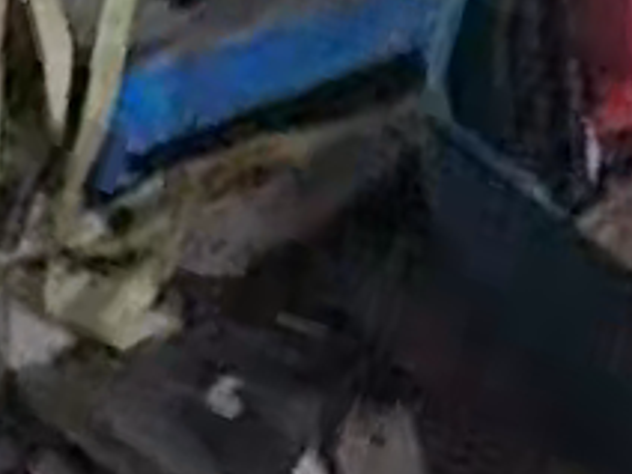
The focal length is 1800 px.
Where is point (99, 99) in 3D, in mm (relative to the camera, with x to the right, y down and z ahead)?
(-94, -60, 784)

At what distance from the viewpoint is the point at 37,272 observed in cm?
76.4

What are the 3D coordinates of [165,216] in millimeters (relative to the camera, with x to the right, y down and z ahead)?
(-64, -9, 766)

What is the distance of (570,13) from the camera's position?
65.1 cm

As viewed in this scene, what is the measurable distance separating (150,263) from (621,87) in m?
0.228

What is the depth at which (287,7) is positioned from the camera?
83.6 centimetres

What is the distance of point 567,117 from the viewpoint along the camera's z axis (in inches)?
24.81

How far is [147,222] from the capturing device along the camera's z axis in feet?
2.517

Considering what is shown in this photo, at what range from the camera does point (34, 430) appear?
27.41 inches

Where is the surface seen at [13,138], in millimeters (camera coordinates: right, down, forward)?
(-131, -43, 781)

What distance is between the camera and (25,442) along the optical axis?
69.5cm

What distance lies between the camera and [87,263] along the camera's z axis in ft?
2.512

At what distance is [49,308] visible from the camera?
2.490 ft
